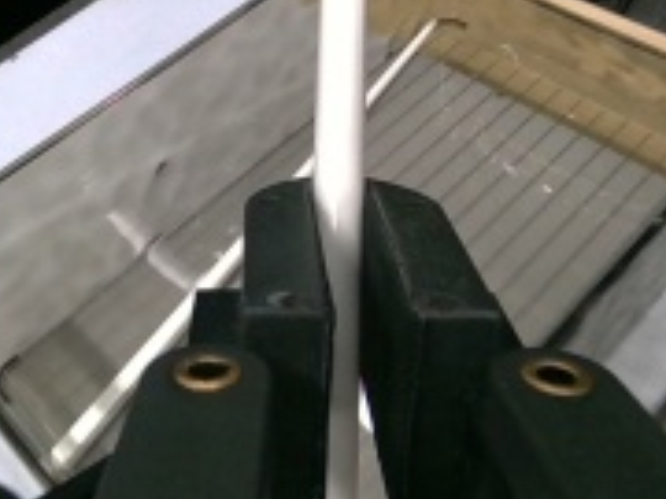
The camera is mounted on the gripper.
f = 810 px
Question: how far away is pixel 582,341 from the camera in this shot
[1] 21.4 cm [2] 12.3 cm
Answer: [1] 21.4 cm

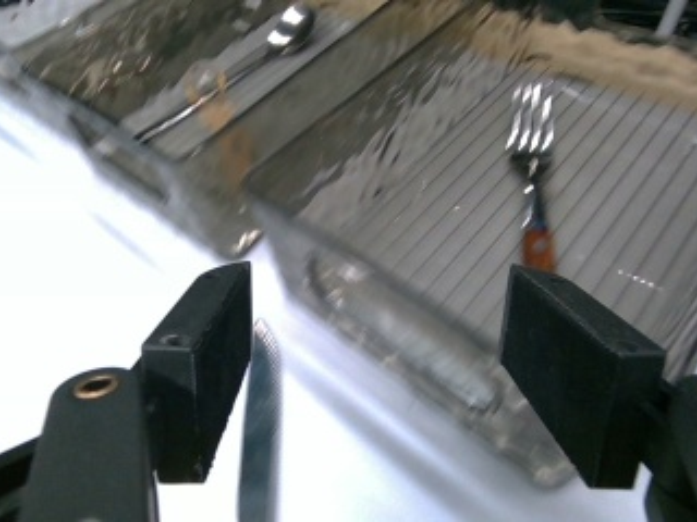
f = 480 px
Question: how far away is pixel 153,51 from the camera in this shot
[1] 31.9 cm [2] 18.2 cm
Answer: [1] 31.9 cm

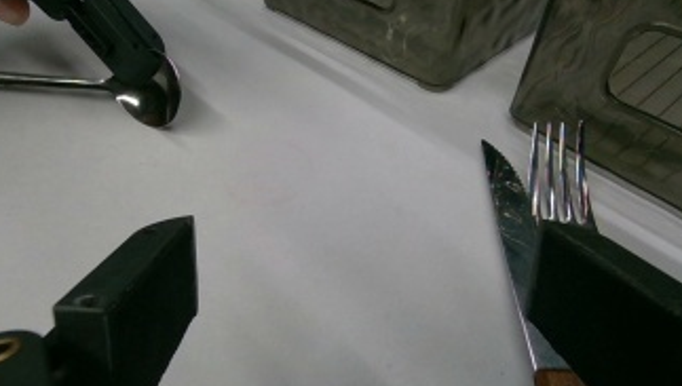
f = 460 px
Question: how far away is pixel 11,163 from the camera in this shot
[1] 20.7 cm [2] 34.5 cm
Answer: [1] 20.7 cm

